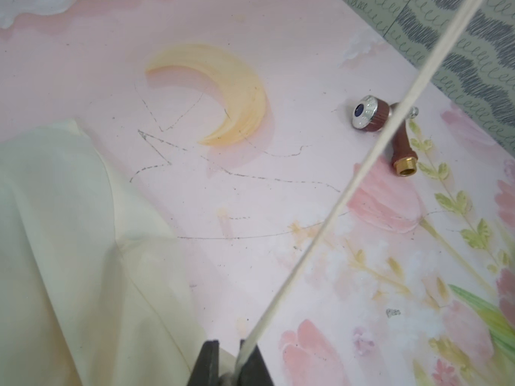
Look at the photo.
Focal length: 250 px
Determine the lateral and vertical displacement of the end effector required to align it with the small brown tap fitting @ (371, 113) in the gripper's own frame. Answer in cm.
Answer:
right: 17.7 / up: 4.6
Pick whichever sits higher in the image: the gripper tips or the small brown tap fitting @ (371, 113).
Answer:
the small brown tap fitting @ (371, 113)
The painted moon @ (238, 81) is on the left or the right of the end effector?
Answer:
right
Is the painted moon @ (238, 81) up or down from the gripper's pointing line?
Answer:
up
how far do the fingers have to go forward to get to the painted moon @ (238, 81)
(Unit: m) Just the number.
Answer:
0.303
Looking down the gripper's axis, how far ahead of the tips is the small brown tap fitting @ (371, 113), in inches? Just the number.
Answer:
10.7
